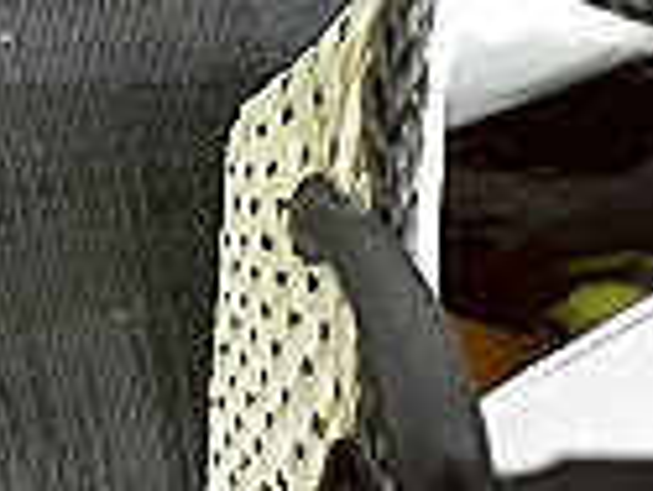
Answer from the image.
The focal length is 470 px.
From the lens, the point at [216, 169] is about 27 centimeters away.
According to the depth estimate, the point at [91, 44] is 24 centimeters from the camera.
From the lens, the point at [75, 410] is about 24 centimeters away.
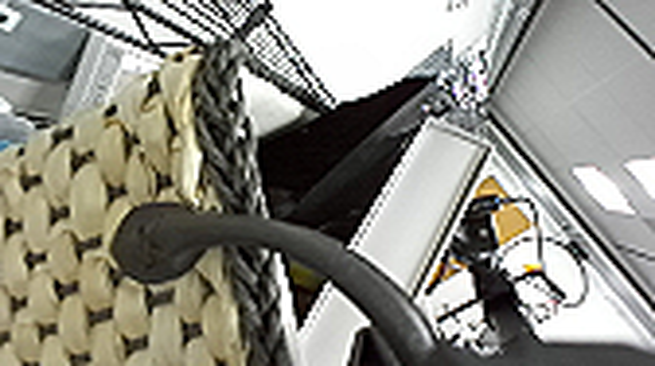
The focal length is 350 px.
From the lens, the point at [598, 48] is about 186 centimeters away.
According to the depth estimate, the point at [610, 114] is 212 centimeters from the camera.
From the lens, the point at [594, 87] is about 207 centimeters away.
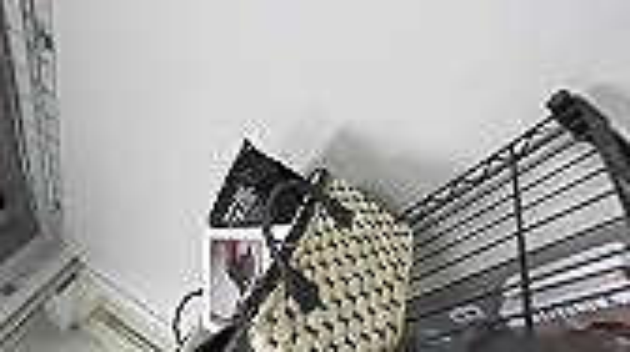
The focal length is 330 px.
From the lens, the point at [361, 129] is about 57 centimeters away.
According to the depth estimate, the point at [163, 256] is 117 centimeters from the camera.
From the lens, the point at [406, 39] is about 45 centimeters away.
